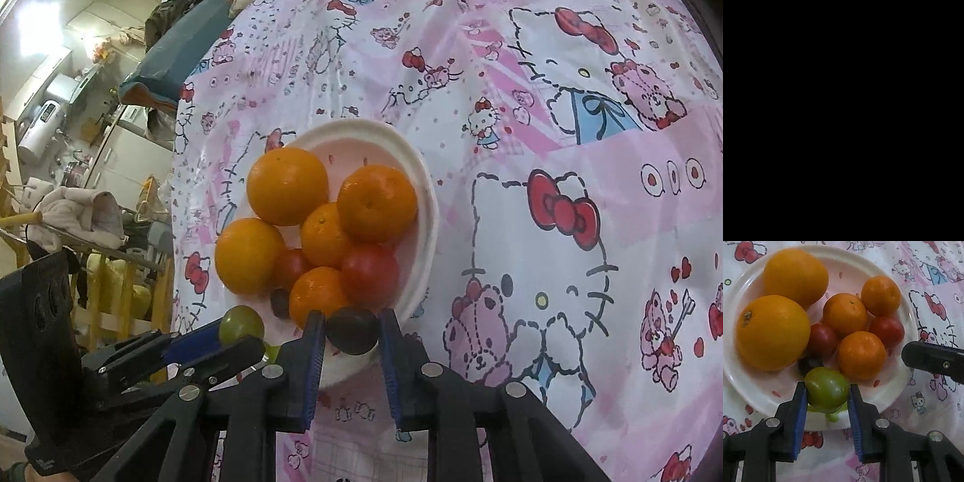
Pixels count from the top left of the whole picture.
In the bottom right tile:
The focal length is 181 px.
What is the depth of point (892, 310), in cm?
17.2
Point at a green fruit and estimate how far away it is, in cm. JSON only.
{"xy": [827, 391], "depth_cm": 11.0}
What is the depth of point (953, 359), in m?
0.099
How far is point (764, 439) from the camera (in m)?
0.066
